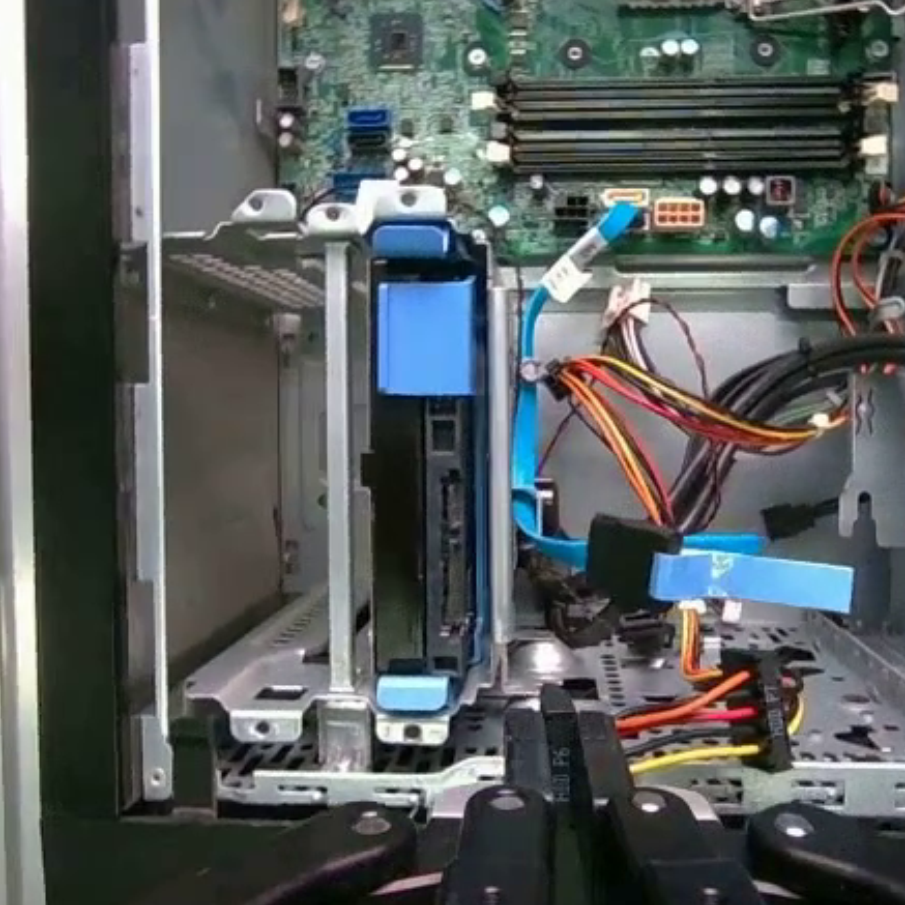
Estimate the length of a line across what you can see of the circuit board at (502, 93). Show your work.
Physical size ~ 22.5 cm
Edge pixels: (282, 93), (862, 93)
Size in pixels = 862 - 282 = 580 px
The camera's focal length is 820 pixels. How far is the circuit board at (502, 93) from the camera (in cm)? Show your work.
Depth = focal length * physical size / size in pixels = 820 * 22.5 / 580 = 31.8 cm
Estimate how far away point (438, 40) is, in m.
0.329
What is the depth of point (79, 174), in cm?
17.8
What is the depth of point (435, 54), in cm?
32.9
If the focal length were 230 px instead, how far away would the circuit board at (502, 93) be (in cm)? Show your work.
Depth = focal length * physical size / size in pixels = 230 * 22.5 / 580 = 8.9 cm
